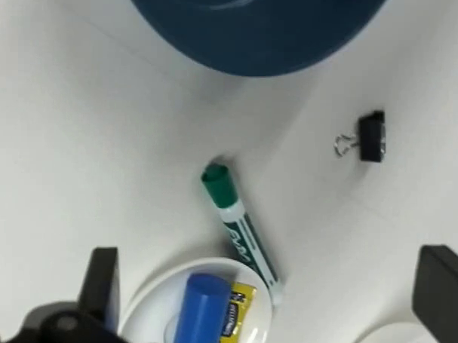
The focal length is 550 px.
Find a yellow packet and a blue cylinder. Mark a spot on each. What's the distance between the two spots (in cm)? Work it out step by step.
Yellow packet: pixel (235, 326), depth ≈ 38.7 cm
Blue cylinder: pixel (201, 322), depth ≈ 35.1 cm
Gap in the image plane ≈ 2.8 cm
Depth gap = 38.7 − 35.1 = 3.6 cm
Total distance = √(gap in the image plane² + depth gap²) = √(2.8² + 3.6²) = 4.6 cm
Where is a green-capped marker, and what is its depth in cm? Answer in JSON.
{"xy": [242, 233], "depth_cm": 36.2}
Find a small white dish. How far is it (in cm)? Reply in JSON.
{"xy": [151, 311], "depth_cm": 36.8}
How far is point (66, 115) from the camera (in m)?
0.30
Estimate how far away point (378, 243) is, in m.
0.44
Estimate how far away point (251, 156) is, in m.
0.36
